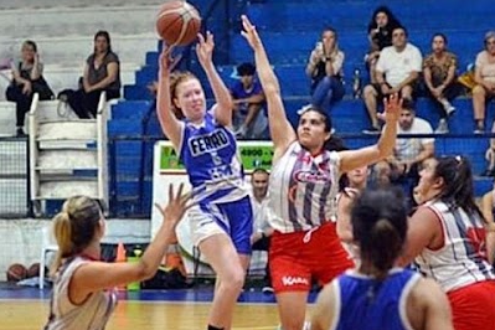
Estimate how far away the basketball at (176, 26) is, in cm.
796.9
